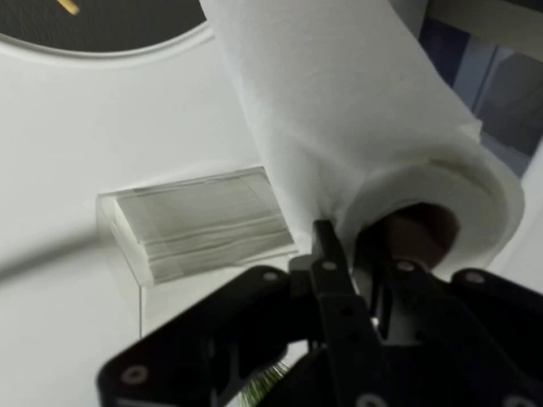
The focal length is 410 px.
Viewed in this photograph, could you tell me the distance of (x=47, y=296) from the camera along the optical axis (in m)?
0.608

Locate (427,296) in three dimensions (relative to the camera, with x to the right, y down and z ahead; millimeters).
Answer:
(39, 23, 105)

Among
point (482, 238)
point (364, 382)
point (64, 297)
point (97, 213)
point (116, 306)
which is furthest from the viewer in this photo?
point (116, 306)

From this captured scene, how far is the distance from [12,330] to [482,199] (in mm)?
676

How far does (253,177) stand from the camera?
2.158ft

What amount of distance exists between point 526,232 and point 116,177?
1.716ft

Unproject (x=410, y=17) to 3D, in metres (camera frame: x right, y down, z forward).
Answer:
(0.171, -0.230, 0.515)

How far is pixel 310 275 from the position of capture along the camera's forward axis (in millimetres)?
130

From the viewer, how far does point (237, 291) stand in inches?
4.41

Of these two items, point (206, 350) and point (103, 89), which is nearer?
point (206, 350)

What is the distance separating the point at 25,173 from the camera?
479mm

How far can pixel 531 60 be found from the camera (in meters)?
0.445

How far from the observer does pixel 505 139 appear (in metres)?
0.837

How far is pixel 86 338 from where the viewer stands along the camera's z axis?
71.1cm

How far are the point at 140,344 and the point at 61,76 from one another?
42.6 cm

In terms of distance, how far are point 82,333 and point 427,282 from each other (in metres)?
0.711

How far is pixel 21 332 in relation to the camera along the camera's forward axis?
622 millimetres

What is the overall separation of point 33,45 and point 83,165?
0.159 metres

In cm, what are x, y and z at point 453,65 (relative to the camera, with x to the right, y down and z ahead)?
(27.2, -20.6, 62.5)

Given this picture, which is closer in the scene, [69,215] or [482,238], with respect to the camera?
[482,238]

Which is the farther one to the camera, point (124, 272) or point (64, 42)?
point (124, 272)

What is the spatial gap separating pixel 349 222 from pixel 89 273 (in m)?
0.567

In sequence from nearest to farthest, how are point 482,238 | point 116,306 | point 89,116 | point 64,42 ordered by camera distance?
point 482,238, point 64,42, point 89,116, point 116,306
